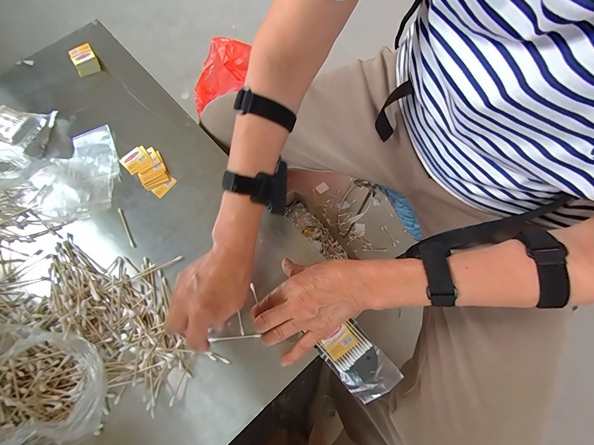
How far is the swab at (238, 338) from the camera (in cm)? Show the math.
Opposite edges: (207, 340), (261, 335)
True size ≈ 7.3 cm
Size in the image = sqrt((261 - 207)^2 + (340 - 335)^2) = 54 px
Focal length ≈ 290 px
Depth = focal length * true size / size in the image = 290 * 7.3 / 54 = 39.2 cm
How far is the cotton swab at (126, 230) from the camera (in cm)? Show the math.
Opposite edges: (119, 208), (134, 248)
True size ≈ 6.7 cm
Size in the image = sqrt((134 - 119)^2 + (248 - 208)^2) = 43 px
Depth = focal length * true size / size in the image = 290 * 6.7 / 43 = 45.2 cm
